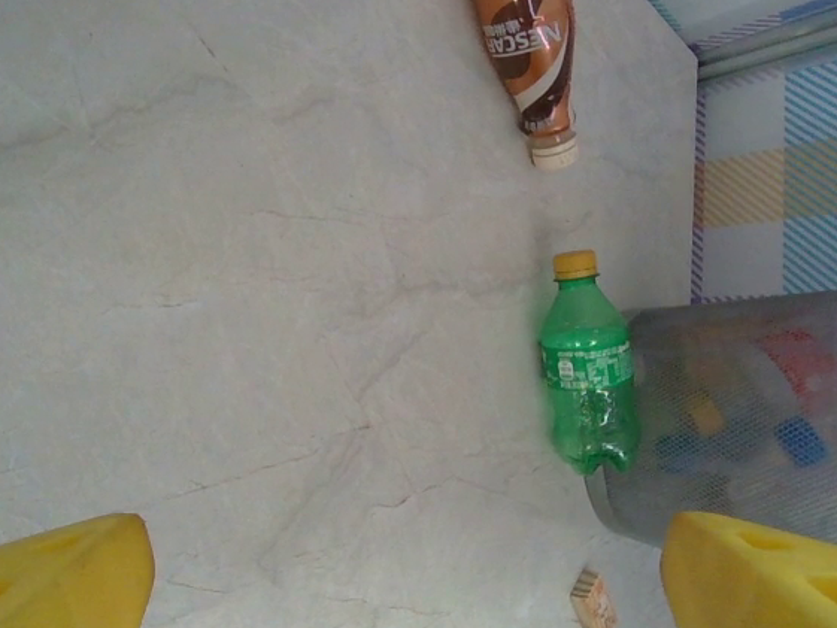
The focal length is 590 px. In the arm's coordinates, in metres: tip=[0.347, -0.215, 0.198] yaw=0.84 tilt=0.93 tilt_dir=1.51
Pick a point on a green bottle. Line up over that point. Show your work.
Green bottle: at (587, 367)
Going straight down, the gripper lands at: (54, 444)
Offset right in the picture: about 0.310 m
Offset up in the picture: about 0.026 m
Picture right, in the arm's axes = (cos(yaw), sin(yaw)) = (cos(0.84), sin(0.84)) = (0.667, 0.745)
Picture up, in the arm's axes = (-sin(yaw), cos(yaw)) = (-0.745, 0.667)
Move = offset right * picture right + offset up * picture up = 0.310 * (0.667, 0.745) + 0.026 * (-0.745, 0.667) = (0.187, 0.248) m
Goal = tip + move = (0.347, -0.215) + (0.187, 0.248) = (0.534, 0.033) m
Distance to move = sqrt(0.187^2 + 0.248^2) = 0.311 m
Lined up before the move (within 0.02 m)? 0.311 >= 0.02, so no
